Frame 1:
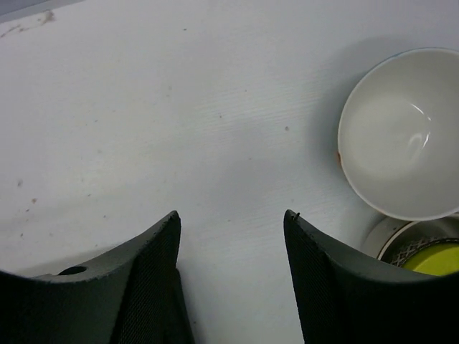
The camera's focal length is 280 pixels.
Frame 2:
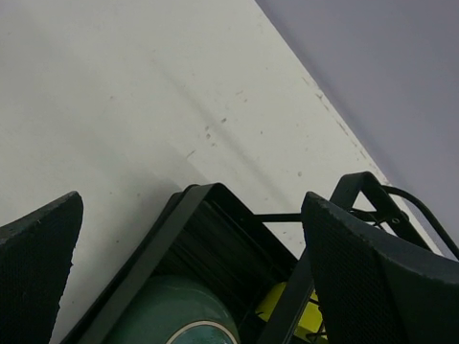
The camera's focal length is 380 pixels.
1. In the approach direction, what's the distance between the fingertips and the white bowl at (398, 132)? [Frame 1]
6.3 in
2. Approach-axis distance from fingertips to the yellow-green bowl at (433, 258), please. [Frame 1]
0.9 in
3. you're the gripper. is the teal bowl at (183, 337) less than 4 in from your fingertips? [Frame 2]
No
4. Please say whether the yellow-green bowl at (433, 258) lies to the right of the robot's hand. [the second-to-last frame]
Yes
